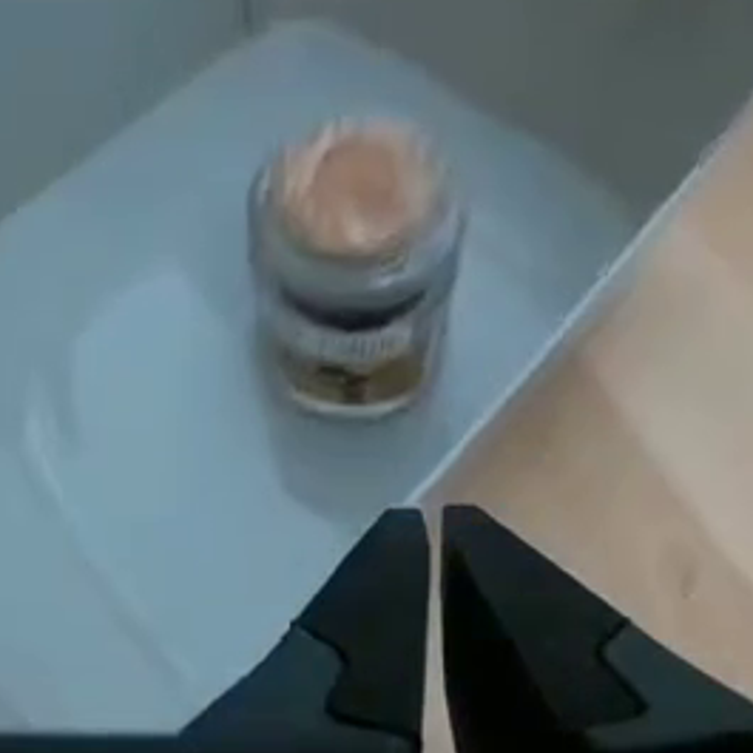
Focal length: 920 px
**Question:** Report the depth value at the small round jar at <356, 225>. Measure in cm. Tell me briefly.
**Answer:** The estimated depth of the small round jar at <356, 225> from the camera is 15.2cm.

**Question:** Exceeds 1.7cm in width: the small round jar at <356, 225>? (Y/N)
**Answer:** Y.

